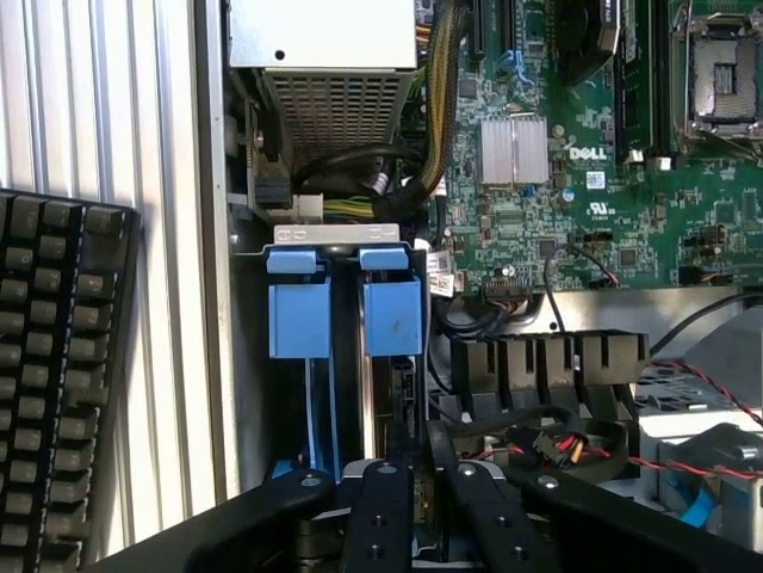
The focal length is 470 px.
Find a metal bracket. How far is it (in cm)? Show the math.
Location: (334, 234)
Edge pixels: (274, 235), (398, 233)
Span in the image = √((398 - 274)² + (235 - 233)²) = 124 px
Physical span ≈ 4.4 cm
Distance = focal length · physical span / span in the image = 470 · 4.4 / 124 = 16.7 cm
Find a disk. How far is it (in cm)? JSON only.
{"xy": [391, 394], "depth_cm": 17.6}
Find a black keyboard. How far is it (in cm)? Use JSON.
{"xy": [60, 382], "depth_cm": 28.7}
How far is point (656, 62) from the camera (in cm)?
31.9
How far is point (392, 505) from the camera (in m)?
0.09
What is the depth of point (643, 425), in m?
0.24
